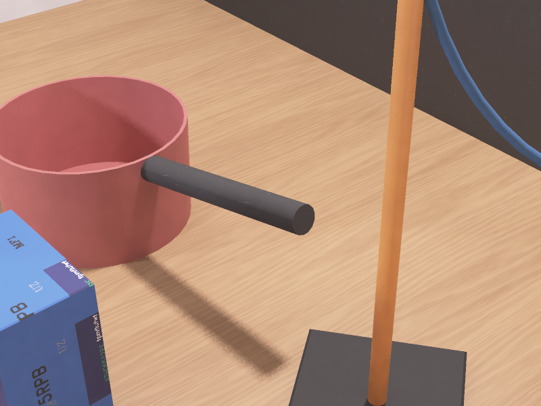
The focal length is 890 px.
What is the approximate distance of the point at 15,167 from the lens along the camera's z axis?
697 millimetres

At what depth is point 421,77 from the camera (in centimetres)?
94.2

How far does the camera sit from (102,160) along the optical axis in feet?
2.856

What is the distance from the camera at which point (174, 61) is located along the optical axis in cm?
106.7

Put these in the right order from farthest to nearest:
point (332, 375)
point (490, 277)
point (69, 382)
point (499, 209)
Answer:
point (499, 209)
point (490, 277)
point (332, 375)
point (69, 382)

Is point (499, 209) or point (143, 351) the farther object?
point (499, 209)

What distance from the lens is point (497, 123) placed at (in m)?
0.463

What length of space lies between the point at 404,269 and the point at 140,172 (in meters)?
0.230

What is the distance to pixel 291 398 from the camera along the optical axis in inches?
23.70

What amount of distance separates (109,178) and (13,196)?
8.8 cm

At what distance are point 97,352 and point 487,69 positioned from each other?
1.716 ft

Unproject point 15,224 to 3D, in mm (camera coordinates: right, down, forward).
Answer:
(-150, 13, 522)

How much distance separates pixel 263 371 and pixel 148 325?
10.1cm

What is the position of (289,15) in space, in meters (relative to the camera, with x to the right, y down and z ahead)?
(0.024, -0.228, 1.084)

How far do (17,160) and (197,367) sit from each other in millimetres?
289

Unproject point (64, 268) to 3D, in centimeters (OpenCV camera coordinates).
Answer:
(-11.3, 3.6, 48.8)

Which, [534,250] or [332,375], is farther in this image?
[534,250]

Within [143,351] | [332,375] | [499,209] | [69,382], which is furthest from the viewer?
[499,209]

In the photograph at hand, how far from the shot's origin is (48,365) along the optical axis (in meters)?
0.481

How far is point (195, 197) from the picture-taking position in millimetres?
666

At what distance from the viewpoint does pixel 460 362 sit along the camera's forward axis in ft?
2.057

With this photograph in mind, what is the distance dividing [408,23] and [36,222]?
0.398 meters
